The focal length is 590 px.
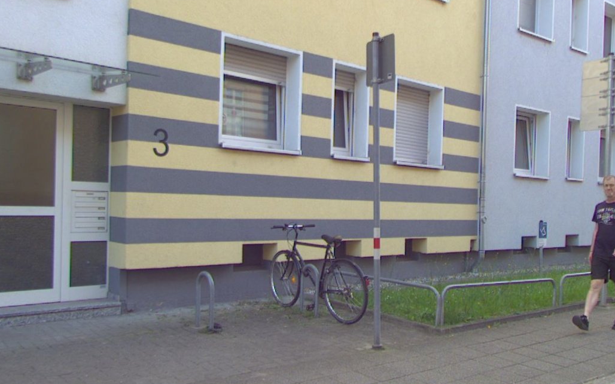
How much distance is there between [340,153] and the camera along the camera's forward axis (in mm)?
8551

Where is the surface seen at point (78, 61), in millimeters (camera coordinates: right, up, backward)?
(-2388, 1310, -6267)

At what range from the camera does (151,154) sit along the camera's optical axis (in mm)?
6722

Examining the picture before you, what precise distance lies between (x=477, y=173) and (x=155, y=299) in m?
6.49

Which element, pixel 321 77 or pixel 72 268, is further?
pixel 321 77

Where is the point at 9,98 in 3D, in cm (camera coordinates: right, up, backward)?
(-308, 93, -618)

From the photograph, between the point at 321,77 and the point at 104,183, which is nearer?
the point at 104,183

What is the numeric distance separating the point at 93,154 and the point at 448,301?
451cm

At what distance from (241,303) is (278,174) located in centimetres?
170

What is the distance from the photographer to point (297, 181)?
26.5ft

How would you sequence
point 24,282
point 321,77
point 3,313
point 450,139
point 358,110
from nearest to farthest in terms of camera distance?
point 3,313, point 24,282, point 321,77, point 358,110, point 450,139

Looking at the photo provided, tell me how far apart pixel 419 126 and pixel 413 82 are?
0.72m

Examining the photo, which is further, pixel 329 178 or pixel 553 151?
pixel 553 151

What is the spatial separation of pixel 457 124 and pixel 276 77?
3.82 m

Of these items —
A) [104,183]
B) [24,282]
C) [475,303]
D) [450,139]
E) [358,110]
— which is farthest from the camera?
[450,139]

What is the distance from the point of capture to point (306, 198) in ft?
27.0

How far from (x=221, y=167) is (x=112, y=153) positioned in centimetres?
128

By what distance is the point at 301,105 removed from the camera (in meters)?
8.18

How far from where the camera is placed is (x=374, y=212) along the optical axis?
9.12 metres

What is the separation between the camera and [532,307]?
7576 mm

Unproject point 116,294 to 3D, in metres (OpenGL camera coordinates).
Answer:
(-2.16, -1.12, -6.73)

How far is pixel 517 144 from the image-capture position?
1159 cm

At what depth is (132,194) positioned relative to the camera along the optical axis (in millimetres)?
6592
